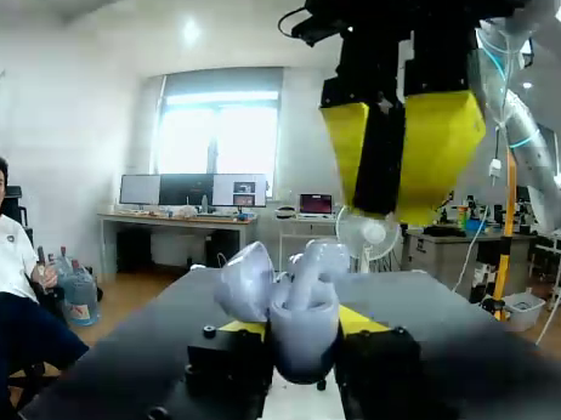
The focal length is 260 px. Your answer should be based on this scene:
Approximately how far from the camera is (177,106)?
2973mm

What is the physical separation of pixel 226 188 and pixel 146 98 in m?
1.82

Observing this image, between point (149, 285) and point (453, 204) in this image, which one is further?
point (453, 204)

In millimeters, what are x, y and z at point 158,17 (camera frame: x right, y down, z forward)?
(-1211, -1808, 1706)

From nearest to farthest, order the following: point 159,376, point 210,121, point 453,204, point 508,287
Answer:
point 159,376 → point 508,287 → point 453,204 → point 210,121

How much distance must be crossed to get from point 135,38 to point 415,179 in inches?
120.05

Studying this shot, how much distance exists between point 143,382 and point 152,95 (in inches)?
139.18

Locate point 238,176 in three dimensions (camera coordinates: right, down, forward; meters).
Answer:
(-0.427, -0.337, 2.562)

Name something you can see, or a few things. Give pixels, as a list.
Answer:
- small pale plastic earbud case [304,315]

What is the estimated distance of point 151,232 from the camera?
9.446 feet

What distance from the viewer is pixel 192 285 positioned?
22.08 inches

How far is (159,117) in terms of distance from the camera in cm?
296.9

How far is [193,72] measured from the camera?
9.396 ft

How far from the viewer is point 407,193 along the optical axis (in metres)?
0.06

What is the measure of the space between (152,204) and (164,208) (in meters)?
0.19

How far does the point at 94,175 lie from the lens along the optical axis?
2205 mm

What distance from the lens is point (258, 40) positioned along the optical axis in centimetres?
225.2

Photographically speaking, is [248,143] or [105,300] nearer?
[105,300]
